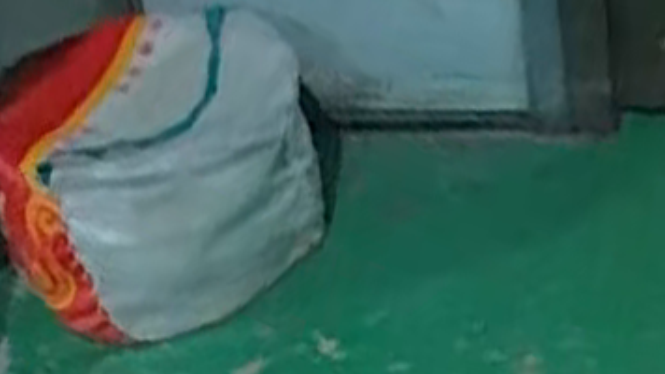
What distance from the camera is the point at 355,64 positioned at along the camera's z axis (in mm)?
1645

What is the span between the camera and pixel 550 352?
123.8 cm

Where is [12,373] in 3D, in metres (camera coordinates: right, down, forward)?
(-0.295, 0.173, 1.376)

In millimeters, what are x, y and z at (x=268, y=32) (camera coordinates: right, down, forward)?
(-67, -164, 1577)

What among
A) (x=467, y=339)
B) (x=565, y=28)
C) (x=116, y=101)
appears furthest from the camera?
(x=565, y=28)

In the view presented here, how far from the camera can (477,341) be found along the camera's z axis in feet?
4.143

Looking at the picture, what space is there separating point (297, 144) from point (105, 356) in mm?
286

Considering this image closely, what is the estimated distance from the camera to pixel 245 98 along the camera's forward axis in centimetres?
144.9

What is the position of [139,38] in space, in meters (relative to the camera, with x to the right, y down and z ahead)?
(-0.201, -0.155, 1.570)

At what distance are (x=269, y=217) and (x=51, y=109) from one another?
23.6cm

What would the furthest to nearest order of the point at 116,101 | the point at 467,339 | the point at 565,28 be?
the point at 565,28 > the point at 116,101 > the point at 467,339

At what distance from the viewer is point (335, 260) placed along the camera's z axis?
143.3 centimetres

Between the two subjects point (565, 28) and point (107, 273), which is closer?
point (107, 273)

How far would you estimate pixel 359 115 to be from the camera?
1.645 m

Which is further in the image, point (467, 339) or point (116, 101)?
point (116, 101)

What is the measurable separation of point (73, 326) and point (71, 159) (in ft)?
0.532

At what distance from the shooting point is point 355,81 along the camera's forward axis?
162.7cm

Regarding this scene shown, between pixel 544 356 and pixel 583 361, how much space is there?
1.35 inches

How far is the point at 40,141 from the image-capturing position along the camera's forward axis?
1.389 m

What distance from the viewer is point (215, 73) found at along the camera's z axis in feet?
4.809

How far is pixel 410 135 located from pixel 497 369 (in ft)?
1.516

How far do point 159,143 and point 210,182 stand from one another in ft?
0.187
